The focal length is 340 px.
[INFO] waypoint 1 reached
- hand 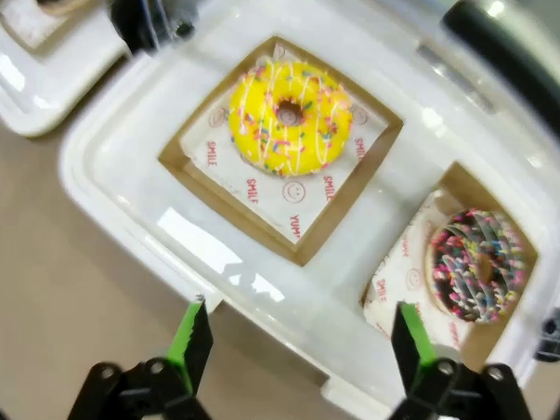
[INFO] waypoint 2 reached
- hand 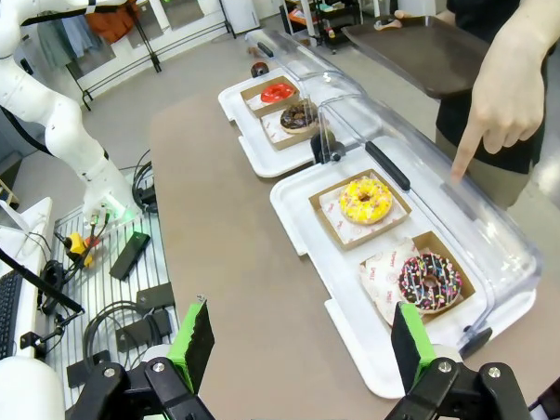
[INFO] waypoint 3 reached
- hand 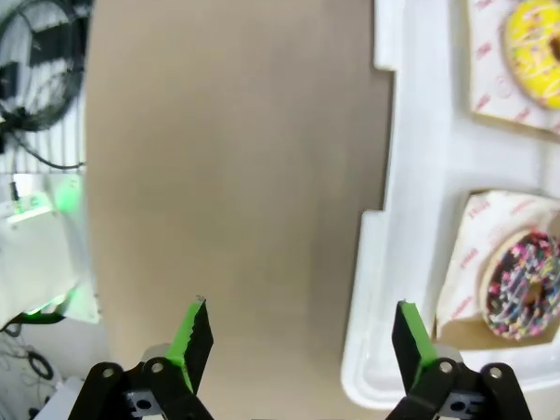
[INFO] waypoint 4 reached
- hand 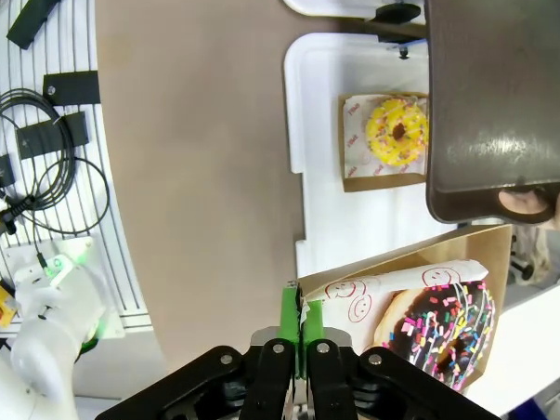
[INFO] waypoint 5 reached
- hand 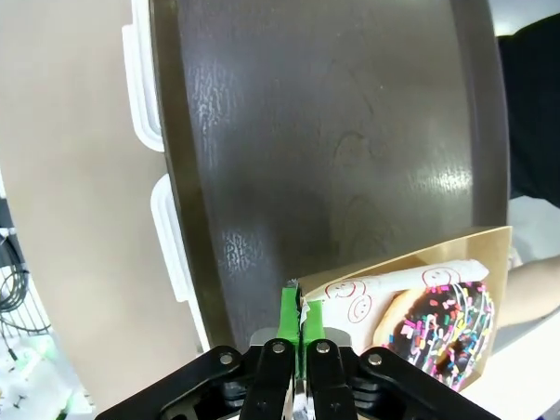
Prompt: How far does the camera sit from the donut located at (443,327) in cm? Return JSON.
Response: {"estimate_cm": 15.5}

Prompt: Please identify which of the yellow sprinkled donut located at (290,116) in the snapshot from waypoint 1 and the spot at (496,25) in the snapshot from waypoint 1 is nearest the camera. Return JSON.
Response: {"estimate": "spot at (496,25) in the snapshot from waypoint 1"}

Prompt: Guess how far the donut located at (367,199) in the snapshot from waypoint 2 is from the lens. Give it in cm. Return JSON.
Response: {"estimate_cm": 60.6}

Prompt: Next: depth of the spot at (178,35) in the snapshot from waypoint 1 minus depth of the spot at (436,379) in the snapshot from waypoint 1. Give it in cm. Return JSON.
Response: {"estimate_cm": 15.3}

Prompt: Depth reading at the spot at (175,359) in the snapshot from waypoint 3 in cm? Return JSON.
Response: {"estimate_cm": 10.0}

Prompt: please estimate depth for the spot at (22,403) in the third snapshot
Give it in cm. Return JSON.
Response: {"estimate_cm": 172.7}

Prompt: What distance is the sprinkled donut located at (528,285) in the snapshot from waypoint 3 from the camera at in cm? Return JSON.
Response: {"estimate_cm": 21.0}

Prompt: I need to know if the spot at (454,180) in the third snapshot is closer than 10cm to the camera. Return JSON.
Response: {"estimate": false}

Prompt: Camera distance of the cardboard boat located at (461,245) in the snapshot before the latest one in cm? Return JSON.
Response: {"estimate_cm": 18.0}

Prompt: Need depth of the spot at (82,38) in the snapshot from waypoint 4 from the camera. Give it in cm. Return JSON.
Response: {"estimate_cm": 46.2}

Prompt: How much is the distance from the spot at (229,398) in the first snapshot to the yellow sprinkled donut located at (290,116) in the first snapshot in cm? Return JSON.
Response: {"estimate_cm": 22.7}

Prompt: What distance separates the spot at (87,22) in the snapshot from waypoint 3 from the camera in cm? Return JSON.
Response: {"estimate_cm": 36.3}

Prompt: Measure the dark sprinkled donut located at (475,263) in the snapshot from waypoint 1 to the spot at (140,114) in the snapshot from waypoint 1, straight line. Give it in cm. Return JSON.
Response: {"estimate_cm": 29.1}

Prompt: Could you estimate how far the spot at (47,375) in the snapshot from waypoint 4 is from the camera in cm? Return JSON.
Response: {"estimate_cm": 36.3}

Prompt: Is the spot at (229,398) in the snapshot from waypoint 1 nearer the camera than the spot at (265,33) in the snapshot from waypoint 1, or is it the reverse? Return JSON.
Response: {"estimate": "spot at (229,398) in the snapshot from waypoint 1"}

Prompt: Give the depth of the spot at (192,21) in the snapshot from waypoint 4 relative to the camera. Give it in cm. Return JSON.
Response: {"estimate_cm": 37.5}

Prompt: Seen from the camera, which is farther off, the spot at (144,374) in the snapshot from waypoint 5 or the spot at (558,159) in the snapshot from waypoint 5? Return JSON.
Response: {"estimate": "spot at (144,374) in the snapshot from waypoint 5"}

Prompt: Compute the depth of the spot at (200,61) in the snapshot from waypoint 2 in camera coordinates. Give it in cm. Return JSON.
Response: {"estimate_cm": 346.4}

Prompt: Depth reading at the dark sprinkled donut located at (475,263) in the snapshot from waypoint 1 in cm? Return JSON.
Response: {"estimate_cm": 22.8}

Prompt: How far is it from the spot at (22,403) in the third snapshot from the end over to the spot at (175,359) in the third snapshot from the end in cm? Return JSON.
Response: {"estimate_cm": 292.6}

